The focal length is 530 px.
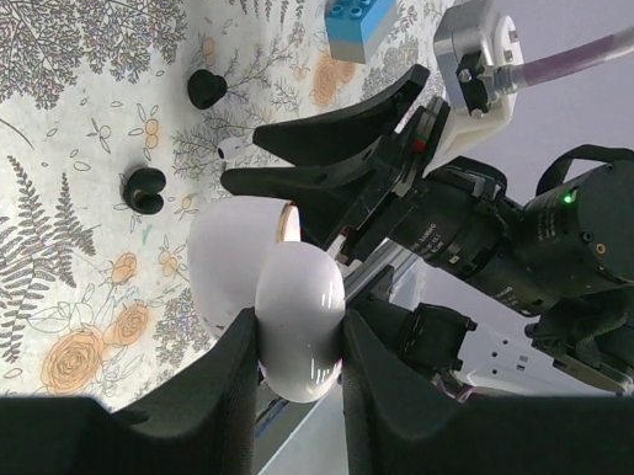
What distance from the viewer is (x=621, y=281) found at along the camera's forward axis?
9.23 inches

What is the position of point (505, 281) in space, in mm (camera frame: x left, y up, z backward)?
(-108, -25, -304)

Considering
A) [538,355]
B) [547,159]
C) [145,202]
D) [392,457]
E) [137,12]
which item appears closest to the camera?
[392,457]

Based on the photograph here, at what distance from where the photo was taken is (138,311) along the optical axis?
0.32 metres

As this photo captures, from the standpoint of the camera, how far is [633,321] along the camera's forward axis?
11.81 inches

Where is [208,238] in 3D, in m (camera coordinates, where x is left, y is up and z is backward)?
(0.030, 0.000, -0.144)

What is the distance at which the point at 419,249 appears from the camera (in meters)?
0.31

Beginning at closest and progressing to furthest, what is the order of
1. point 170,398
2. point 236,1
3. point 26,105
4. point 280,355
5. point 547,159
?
point 170,398 → point 280,355 → point 26,105 → point 236,1 → point 547,159

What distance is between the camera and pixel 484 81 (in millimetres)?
232

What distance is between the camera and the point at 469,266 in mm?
307

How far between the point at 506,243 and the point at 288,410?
357 mm

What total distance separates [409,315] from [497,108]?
438mm

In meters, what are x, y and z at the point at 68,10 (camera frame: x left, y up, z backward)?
(0.107, 0.098, -0.227)

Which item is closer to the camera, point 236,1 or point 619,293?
point 619,293

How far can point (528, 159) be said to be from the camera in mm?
812

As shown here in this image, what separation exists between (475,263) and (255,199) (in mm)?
189

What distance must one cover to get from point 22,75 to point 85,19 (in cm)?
4.0

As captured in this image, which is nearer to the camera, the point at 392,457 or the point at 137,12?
the point at 392,457

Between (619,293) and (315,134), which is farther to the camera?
(315,134)

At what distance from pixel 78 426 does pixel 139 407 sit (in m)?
0.04

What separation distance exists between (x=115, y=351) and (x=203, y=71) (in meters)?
0.17

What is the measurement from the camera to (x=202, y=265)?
0.472 ft

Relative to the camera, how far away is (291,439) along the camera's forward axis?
1.991 ft
